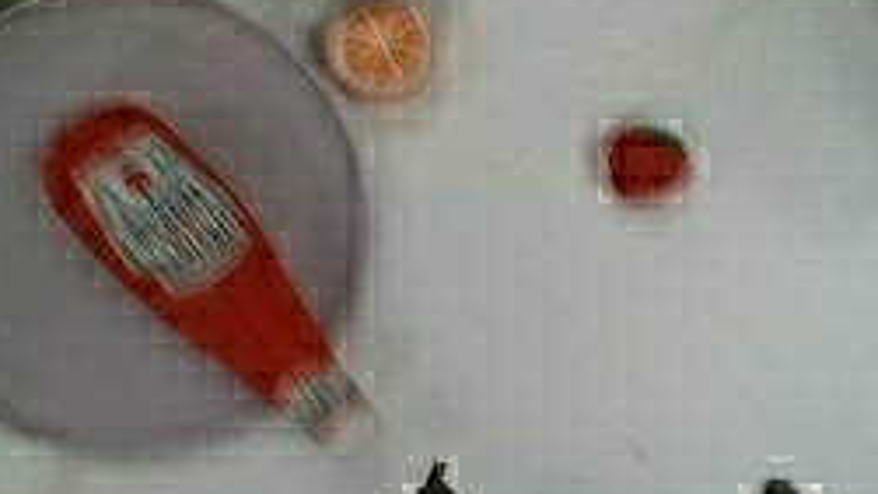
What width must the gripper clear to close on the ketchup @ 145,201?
0.068 m, roughly.
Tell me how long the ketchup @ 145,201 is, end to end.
It's 0.204 m long.
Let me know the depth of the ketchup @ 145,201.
Estimated at 0.533 m.
